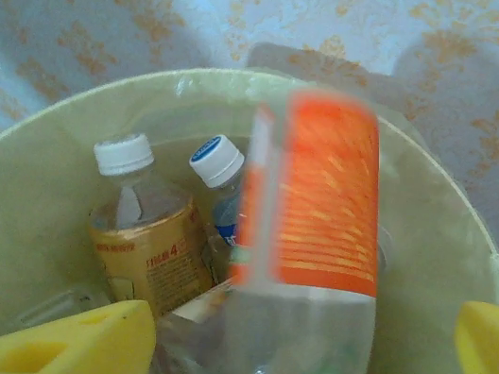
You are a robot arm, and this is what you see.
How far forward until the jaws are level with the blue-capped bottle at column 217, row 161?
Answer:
Roughly 13.1 cm ahead of the tips.
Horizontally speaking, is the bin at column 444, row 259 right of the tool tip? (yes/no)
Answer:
yes
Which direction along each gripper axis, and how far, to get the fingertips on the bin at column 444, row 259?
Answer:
It's 7.7 cm to the right, 5.6 cm down and 9.5 cm forward.
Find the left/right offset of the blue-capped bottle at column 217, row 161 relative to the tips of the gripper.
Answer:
Probably 5.1 cm to the left.
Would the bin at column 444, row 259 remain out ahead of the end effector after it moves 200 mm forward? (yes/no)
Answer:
no
